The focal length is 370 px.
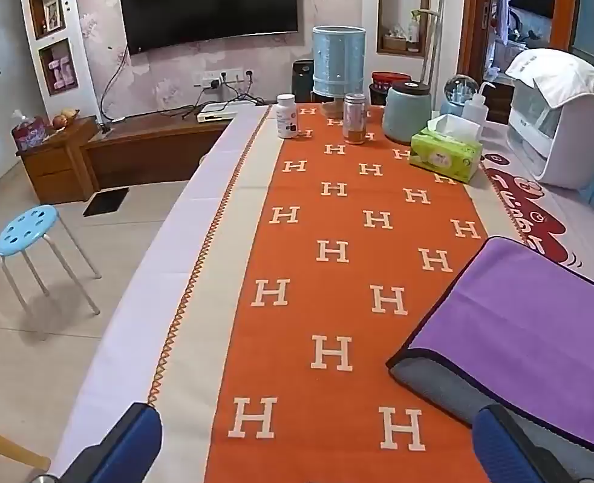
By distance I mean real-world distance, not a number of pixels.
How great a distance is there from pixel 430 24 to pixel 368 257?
76.01 inches

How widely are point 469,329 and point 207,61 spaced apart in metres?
2.296

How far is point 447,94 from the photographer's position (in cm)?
88.9

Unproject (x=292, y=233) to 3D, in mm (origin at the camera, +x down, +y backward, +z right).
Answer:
(-12, -567, -7)

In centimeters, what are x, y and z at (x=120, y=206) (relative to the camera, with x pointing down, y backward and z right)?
(-25.0, -212.0, -108.5)

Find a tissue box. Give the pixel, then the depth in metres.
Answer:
[444,154], 0.677 metres

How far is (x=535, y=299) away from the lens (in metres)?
0.433

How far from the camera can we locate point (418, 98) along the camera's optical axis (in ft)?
2.466

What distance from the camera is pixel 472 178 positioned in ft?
2.302

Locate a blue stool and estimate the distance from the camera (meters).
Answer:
[28,231], 1.174 meters

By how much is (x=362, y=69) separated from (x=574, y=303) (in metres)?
0.746

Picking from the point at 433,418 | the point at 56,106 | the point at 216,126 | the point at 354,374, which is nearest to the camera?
the point at 433,418

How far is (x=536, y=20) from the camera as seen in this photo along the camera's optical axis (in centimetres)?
153.1

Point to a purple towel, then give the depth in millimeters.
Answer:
[539, 327], 395 millimeters

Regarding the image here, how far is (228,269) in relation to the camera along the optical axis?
1.673 ft

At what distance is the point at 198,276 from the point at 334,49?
656 millimetres

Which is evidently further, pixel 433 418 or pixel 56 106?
pixel 56 106

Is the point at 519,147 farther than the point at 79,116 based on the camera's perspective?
No

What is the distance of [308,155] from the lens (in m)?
0.775

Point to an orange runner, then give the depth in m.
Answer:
(351, 351), 0.396 m

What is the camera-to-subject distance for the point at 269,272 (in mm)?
502

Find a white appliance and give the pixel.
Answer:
(566,134)
